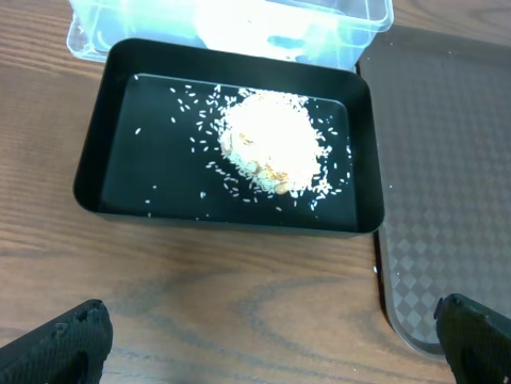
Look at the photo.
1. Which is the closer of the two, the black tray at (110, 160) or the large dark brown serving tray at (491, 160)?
black tray
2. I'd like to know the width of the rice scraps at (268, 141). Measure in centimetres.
11.6
